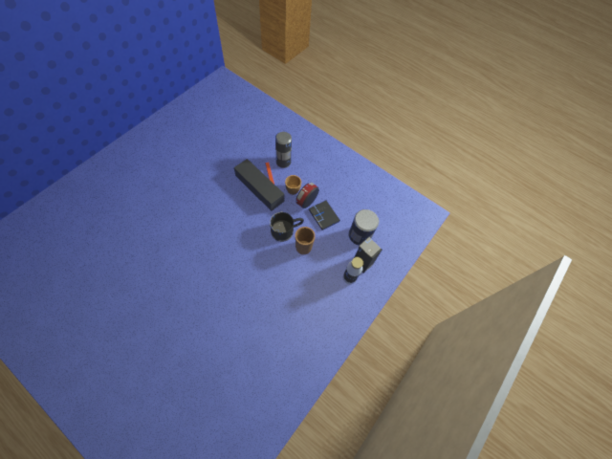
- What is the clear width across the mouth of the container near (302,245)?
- 5 centimeters
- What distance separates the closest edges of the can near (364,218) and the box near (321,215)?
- 4 centimeters
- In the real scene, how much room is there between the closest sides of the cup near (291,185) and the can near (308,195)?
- 2 centimeters
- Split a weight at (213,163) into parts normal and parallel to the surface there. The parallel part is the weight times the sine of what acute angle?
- 0°
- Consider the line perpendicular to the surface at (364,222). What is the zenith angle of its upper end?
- 1°
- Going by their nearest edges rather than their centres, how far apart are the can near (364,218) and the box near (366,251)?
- 3 centimeters
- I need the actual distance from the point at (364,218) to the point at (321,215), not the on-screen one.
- 16 centimeters
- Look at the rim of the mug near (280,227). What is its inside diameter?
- 7 centimeters
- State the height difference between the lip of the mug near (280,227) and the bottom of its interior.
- 6 centimeters
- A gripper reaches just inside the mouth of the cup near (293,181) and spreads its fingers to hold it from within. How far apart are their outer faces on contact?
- 5 centimeters
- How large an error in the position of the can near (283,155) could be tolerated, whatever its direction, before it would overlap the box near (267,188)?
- 8 centimeters
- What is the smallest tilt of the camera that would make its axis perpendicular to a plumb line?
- 63°
